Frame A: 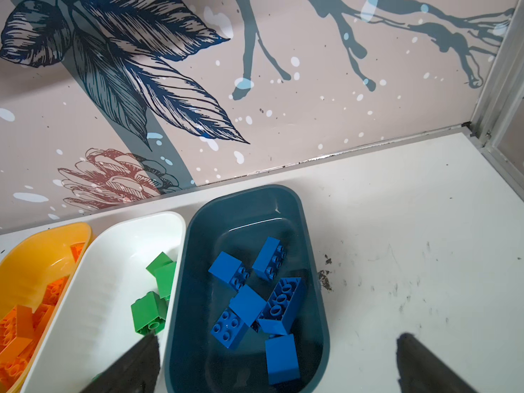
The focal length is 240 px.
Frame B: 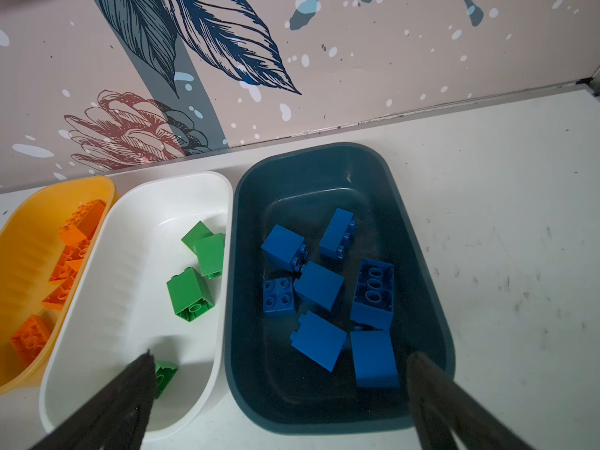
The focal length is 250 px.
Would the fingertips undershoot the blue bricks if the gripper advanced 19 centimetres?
no
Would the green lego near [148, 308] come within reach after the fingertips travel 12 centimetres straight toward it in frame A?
no
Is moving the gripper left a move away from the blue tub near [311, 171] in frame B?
yes
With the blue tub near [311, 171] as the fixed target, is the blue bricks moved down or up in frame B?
up
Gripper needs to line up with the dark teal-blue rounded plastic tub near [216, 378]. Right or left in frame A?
left
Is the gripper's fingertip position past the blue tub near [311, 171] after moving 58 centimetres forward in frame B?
yes
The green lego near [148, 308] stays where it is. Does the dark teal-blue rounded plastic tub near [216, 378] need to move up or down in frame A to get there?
up
